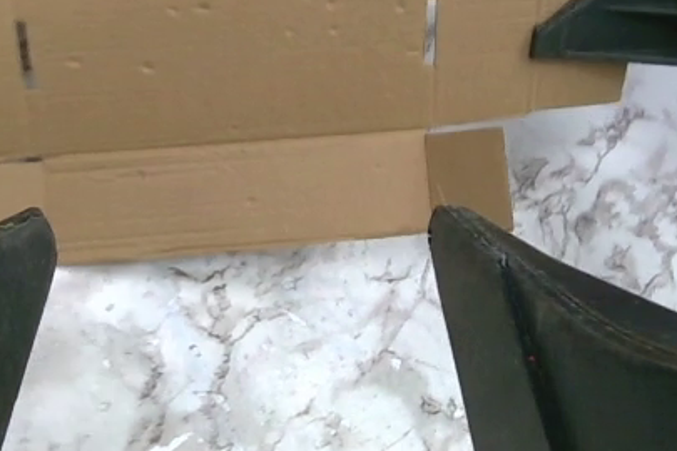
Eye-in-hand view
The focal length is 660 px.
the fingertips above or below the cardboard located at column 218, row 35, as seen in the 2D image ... below
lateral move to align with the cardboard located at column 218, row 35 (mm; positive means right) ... -15
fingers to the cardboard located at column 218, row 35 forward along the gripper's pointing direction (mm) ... 131
